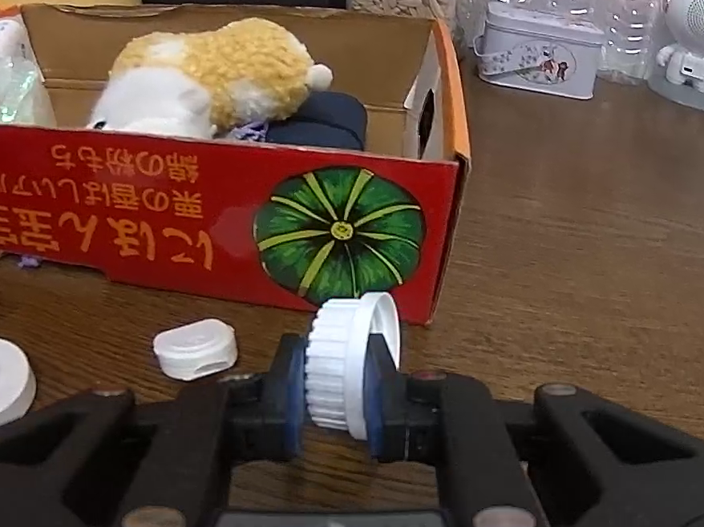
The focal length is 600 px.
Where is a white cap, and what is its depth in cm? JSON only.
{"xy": [195, 350], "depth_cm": 18.7}
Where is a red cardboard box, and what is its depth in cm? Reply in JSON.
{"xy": [293, 227], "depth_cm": 20.6}
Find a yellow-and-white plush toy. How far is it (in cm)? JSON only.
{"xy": [172, 101], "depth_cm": 22.9}
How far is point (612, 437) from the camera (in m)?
0.076
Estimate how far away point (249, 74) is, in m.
0.275
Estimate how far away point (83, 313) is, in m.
0.218
